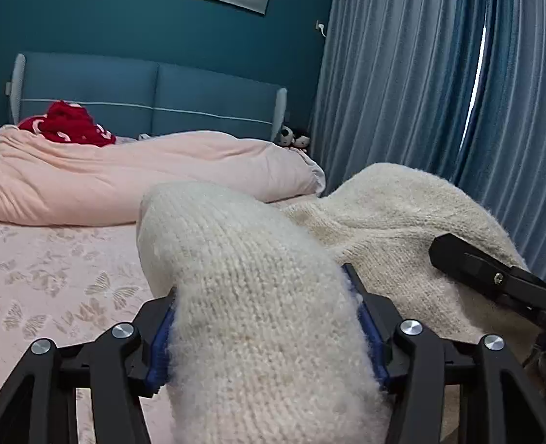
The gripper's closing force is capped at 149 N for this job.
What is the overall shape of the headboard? A wide rectangle
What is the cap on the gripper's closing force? The closing force is capped at 149 N.
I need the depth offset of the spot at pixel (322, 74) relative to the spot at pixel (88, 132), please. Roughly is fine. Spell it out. One thousand one hundred sixty-six millimetres.
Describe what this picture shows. Black grippers with blue pads are at a fuzzy cream fabric item in a bedroom, with a patterned bed, a pink cover, a blue headboard and grey-blue curtains behind it.
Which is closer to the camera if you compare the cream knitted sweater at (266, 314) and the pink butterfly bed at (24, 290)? The cream knitted sweater.
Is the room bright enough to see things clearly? Yes, the room is lit well enough to see things clearly.
